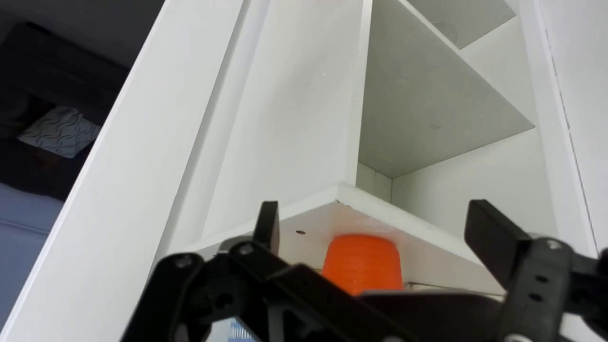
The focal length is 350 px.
Compute the depth of the cup at pixel (363, 264) in camera coordinates. Report lengths in cm. Just the number.
25.4
From the camera, how far is the spot at (477, 79) (cm)? Just the number.
45.6
What's the depth of the spot at (65, 89) in this frame (cm)? Just the number.
219.8
What's the spatial distance between the cup at pixel (363, 264) and the spot at (434, 93) (cm)? Just the number.
32.7
Which is at a greater distance from the camera, the spot at (532, 169) or the spot at (35, 223)?
spot at (35, 223)
how far away is the spot at (20, 23) from the camera in this shot
Report lengths in cm. Just the number.
218.2
